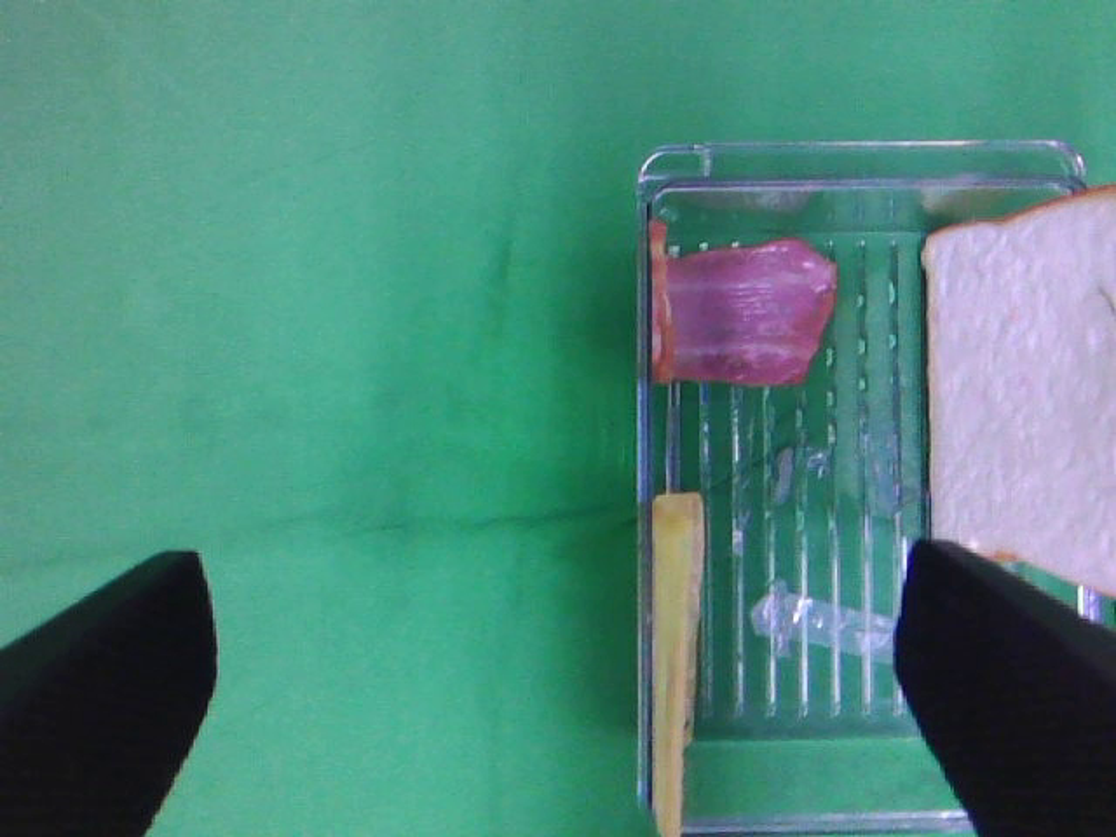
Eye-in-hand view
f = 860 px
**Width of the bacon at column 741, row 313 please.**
Around 4.8 centimetres, I'd say.

